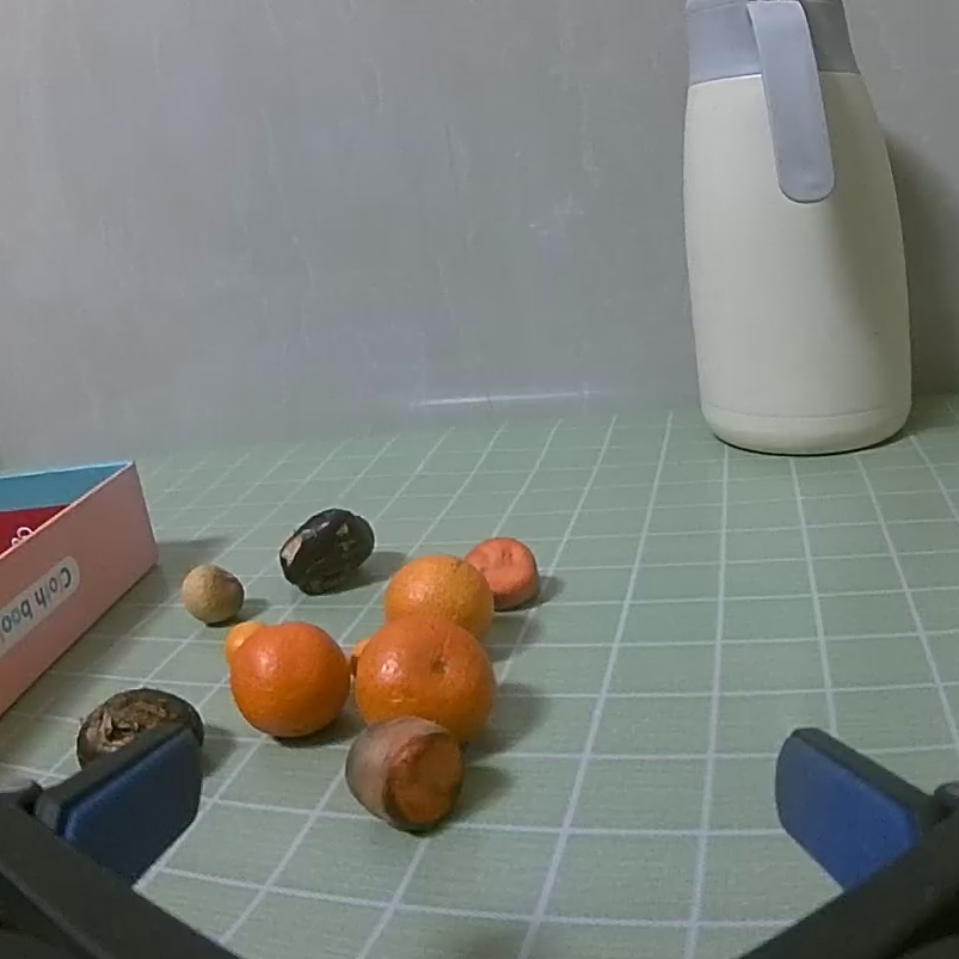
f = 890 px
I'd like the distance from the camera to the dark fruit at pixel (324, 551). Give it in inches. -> 15.4
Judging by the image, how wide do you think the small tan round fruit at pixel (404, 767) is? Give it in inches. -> 1.3
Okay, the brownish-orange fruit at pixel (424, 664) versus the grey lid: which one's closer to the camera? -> brownish-orange fruit
